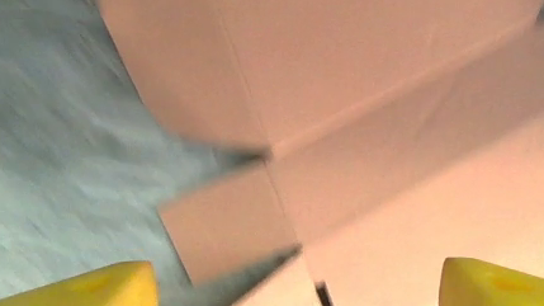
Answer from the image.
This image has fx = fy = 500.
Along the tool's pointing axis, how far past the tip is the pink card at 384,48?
4.8 inches or so.
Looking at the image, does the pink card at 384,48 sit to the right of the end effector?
yes
